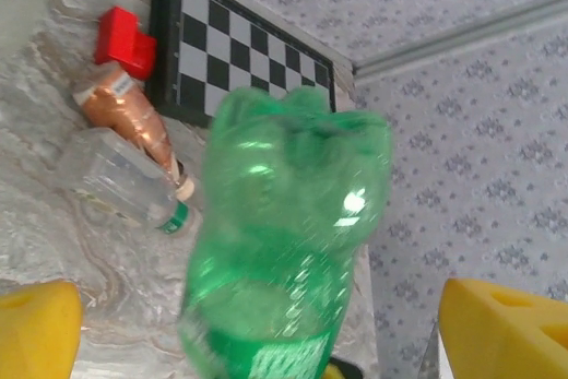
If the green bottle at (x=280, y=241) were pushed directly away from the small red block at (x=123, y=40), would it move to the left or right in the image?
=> right
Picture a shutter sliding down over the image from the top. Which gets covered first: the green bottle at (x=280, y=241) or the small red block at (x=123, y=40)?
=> the small red block
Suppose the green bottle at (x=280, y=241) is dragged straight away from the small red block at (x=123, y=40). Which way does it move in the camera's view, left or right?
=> right
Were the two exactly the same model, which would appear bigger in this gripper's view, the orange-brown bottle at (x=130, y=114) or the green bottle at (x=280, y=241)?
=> the green bottle
